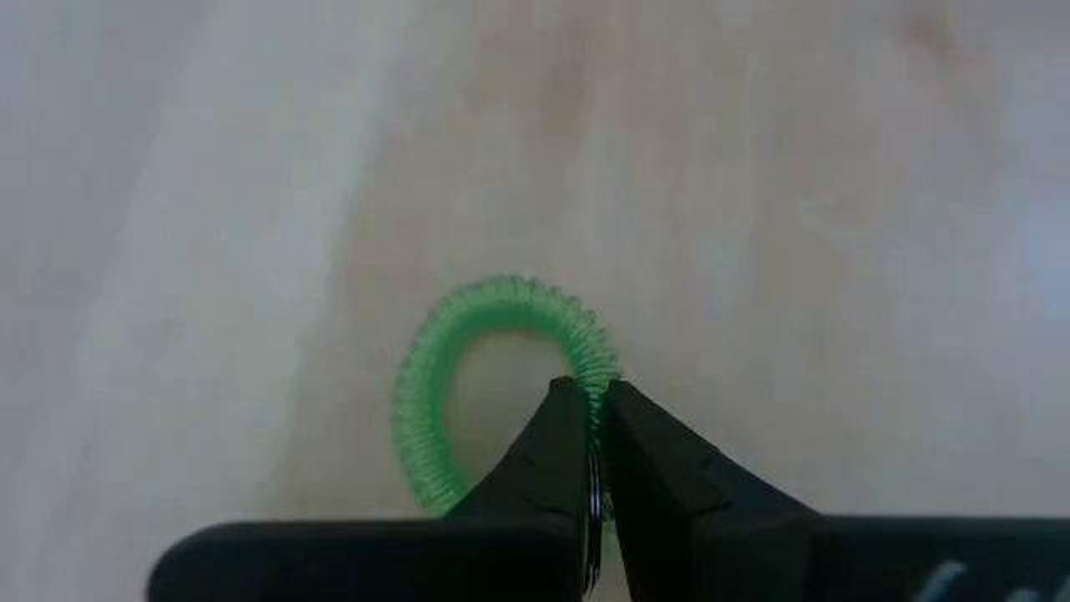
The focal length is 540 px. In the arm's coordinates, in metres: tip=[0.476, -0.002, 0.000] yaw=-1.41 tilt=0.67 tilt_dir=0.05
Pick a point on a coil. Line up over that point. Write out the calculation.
Coil: at (589, 372)
Spot straight below the gripper: (588, 401)
Offset right in the picture ≈ 0.000 m
Offset up in the picture ≈ 0.006 m
Picture right, in the arm's axes = (cos(yaw), sin(yaw)) = (cos(-1.41), sin(-1.41)) = (0.160, -0.987)
Picture up, in the arm's axes = (-sin(yaw), cos(yaw)) = (0.987, 0.160)
Move = offset right × picture right + offset up × picture up = 0.000 × (0.160, -0.987) + 0.006 × (0.987, 0.160) = (0.006, 0.001) m
New position = tip + move = (0.476, -0.002) + (0.006, 0.001) = (0.482, -0.001) m
Length of the move = √(0.006² + 0.001²) = 0.006 m
Lined up to begin with (within 0.02 m)? 0.006 < 0.02, so yes
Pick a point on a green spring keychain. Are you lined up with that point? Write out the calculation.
Green spring keychain: at (438, 368)
Spot straight below the gripper: (588, 401)
Offset right in the picture ≈ -0.031 m
Offset up in the picture ≈ 0.007 m
Picture right, in the arm's axes = (cos(yaw), sin(yaw)) = (cos(-1.41), sin(-1.41)) = (0.160, -0.987)
Picture up, in the arm's axes = (-sin(yaw), cos(yaw)) = (0.987, 0.160)
Move = offset right × picture right + offset up × picture up = -0.031 × (0.160, -0.987) + 0.007 × (0.987, 0.160) = (0.002, 0.032) m
New position = tip + move = (0.476, -0.002) + (0.002, 0.032) = (0.478, 0.030) m
Length of the move = √(0.002² + 0.032²) = 0.032 m
Lined up (within 0.02 m)? 0.032 ≥ 0.02, so no
